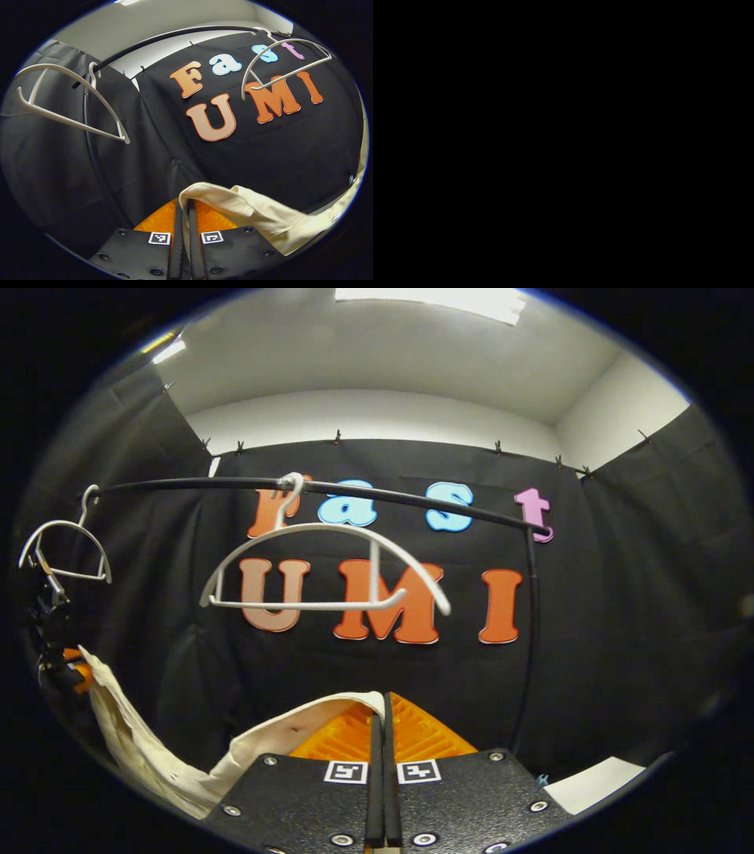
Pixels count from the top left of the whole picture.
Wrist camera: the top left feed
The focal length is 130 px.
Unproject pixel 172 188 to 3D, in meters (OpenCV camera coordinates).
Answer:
(-0.084, 0.344, 0.708)

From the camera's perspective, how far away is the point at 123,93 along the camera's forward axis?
0.785 metres

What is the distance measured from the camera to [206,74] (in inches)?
31.02

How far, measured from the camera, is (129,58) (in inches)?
60.10

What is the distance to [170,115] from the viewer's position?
928 millimetres

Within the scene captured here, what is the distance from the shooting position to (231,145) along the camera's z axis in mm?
763

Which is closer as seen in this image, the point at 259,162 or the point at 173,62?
the point at 259,162

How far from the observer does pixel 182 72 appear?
850 mm

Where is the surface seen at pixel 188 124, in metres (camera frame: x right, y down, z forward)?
(0.010, -0.125, 0.883)

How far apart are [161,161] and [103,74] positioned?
83.6 cm

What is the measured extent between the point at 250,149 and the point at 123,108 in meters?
0.877

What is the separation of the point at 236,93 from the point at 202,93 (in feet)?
0.791

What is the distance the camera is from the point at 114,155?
0.519 meters

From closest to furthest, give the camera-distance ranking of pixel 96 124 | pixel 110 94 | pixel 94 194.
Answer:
pixel 94 194, pixel 96 124, pixel 110 94

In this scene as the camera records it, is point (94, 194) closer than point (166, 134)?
Yes

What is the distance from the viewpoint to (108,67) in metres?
0.717

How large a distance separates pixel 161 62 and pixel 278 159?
4.335 feet
